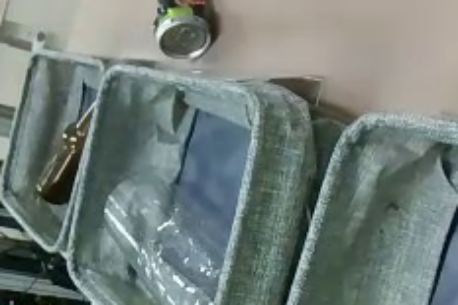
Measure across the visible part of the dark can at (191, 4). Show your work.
True size ≈ 5.6 cm
Edge pixels: (158, 10), (211, 2)
Apparent size = √((211 − 158)² + (10 − 2)²) = 54 px
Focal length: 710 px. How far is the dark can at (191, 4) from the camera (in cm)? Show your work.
Distance from the camera = focal length × true size ÷ apparent size = 710 × 5.6 ÷ 54 = 73.6 cm
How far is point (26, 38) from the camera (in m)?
2.269
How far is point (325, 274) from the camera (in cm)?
43.7
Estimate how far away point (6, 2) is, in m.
2.199
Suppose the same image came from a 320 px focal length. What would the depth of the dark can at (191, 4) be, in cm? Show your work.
Distance from the camera = focal length × true size ÷ apparent size = 320 × 5.6 ÷ 54 = 33.2 cm
